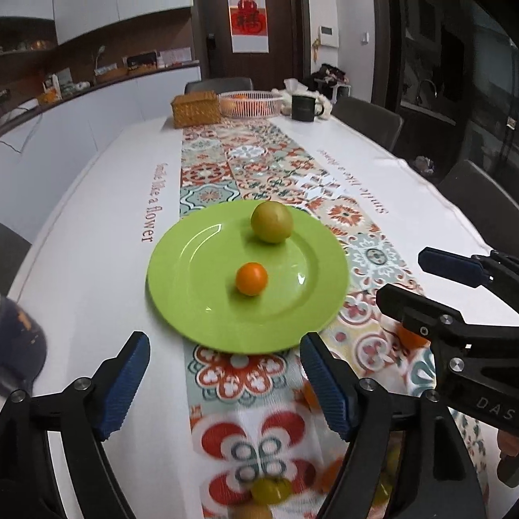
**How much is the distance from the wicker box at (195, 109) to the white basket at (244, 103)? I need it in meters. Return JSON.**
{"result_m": 0.168}

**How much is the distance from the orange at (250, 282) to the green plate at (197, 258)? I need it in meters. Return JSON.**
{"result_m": 0.081}

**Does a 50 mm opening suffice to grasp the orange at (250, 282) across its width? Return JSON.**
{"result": true}

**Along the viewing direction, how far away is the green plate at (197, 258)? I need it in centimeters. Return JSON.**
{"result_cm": 28.3}

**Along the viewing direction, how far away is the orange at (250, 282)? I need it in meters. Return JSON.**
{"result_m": 0.229}

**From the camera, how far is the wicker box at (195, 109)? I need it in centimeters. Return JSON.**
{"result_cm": 66.0}

